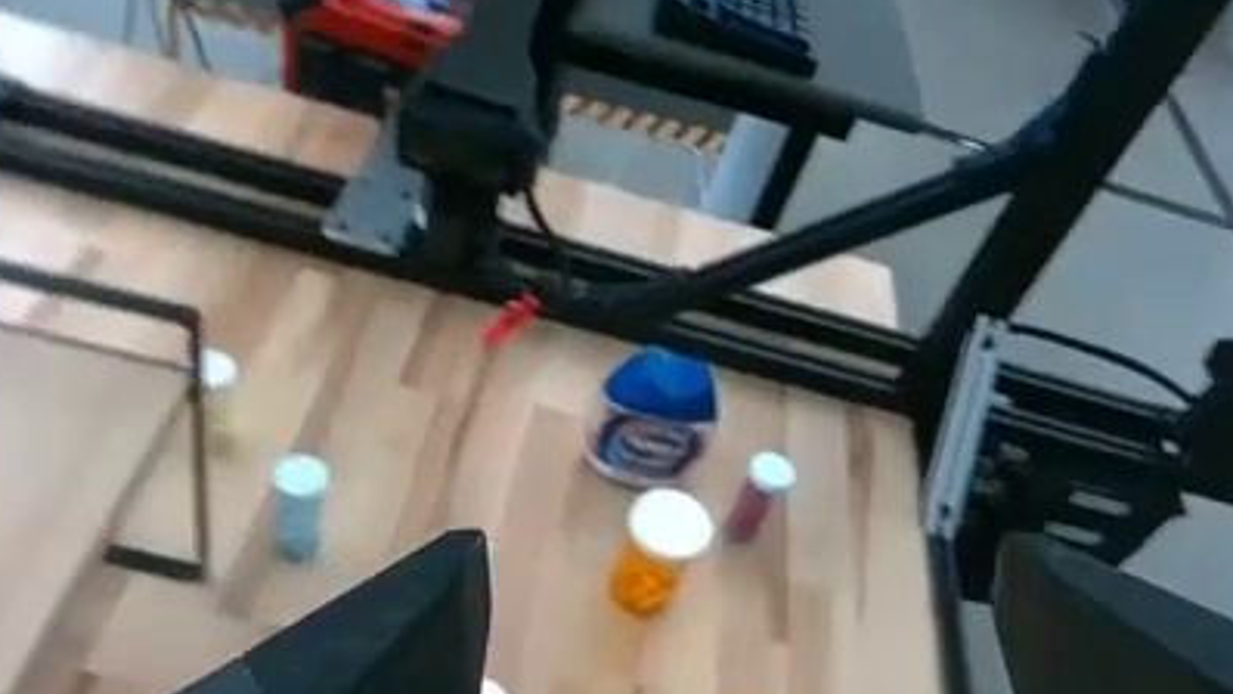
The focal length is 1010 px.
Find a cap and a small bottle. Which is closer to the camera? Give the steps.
Cap: at (670, 528), depth: about 53.9 cm
Small bottle: at (766, 481), depth: about 59.4 cm
Comparison: 53.9 < 59.4
Closer to the camera: cap
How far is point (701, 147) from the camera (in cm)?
229.7
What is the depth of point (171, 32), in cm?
115.4
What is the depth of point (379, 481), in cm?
58.4
